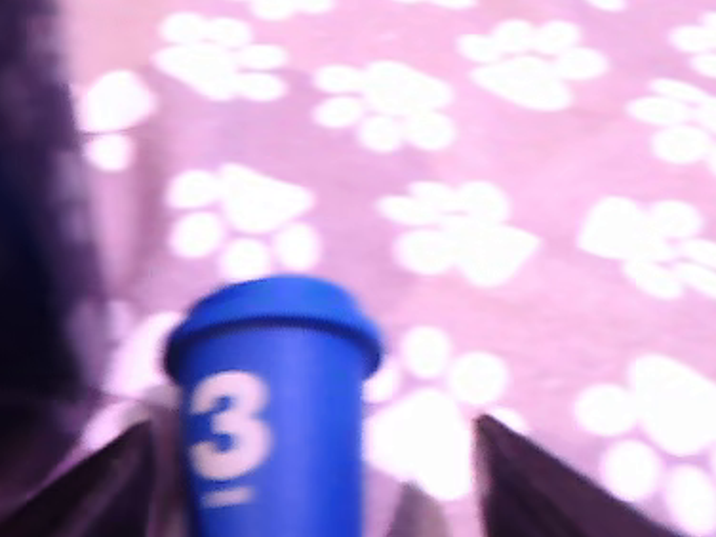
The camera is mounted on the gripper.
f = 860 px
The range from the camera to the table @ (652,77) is 9in.
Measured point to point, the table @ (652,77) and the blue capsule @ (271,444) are 6in apart.
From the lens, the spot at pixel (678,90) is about 9in away.
